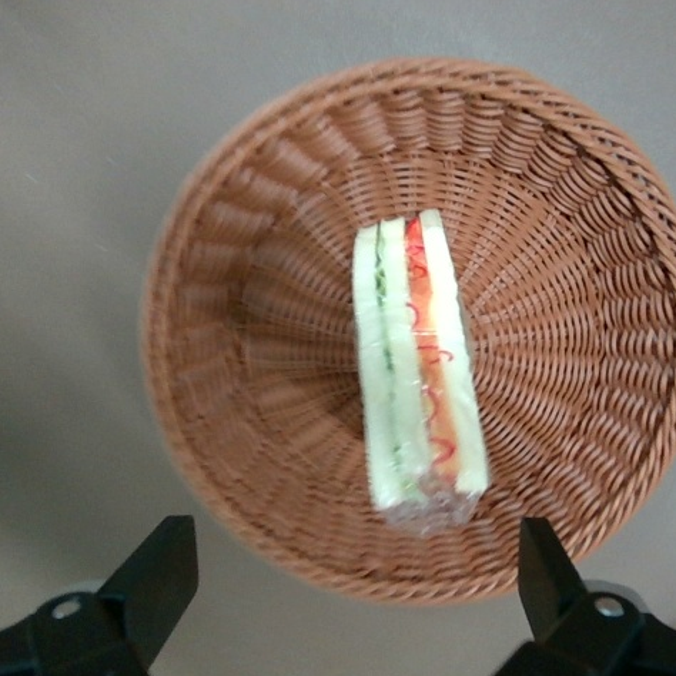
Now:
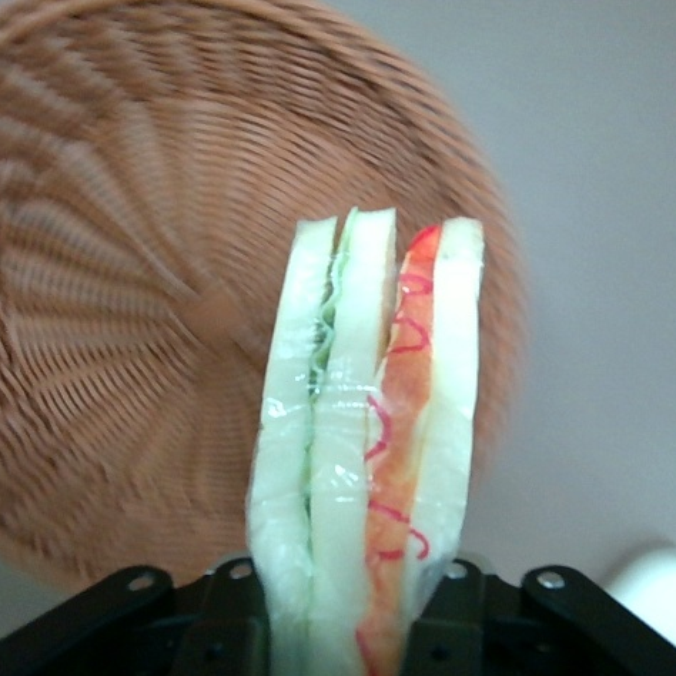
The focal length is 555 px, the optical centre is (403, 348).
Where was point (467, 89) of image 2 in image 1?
[650, 142]
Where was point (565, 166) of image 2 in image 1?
out of view
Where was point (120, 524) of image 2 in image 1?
[329, 517]
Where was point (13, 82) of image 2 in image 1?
[279, 152]
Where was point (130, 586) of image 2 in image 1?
on the gripper
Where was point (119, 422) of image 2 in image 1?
[326, 431]
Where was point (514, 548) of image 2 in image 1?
[657, 555]
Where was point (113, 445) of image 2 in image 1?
[321, 450]
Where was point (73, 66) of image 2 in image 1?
[325, 136]
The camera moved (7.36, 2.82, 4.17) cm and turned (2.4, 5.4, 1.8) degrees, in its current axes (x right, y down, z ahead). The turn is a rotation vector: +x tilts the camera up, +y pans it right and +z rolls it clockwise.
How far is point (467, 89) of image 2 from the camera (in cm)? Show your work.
Same point in image 1: (650, 142)
Lens distortion: small
With the camera's turn undone = (650, 142) rotated by (-2.4, -5.4, -1.8) degrees = (581, 168)
Shift in x = 581 − 467 = 114 px
Pixels from centre = 581 − 403 = 178 px
Depth = (focal length × move right − pixels from centre × move ahead) / shift = (555 × 7.36 − 178 × 4.17) / 114 = (4084.8 − 742.26) / 114 = 3342.54 / 114 = 29.3 cm
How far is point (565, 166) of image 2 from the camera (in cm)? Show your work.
Same point in image 1: out of view, so can't triangulate
Estimated depth ≈ 30.2 cm
